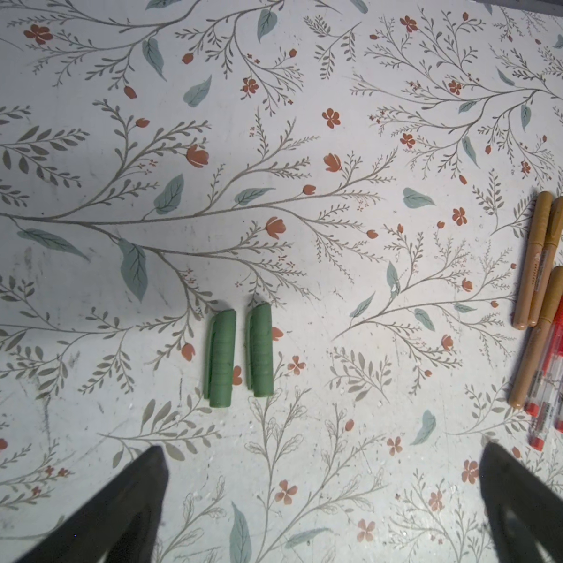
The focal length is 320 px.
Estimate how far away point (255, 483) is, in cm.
20.1
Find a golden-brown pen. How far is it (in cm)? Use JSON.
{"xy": [544, 200], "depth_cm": 30.9}
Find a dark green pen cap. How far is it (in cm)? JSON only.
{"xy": [260, 337], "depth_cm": 20.9}
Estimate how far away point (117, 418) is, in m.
0.187
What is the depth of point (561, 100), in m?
0.363
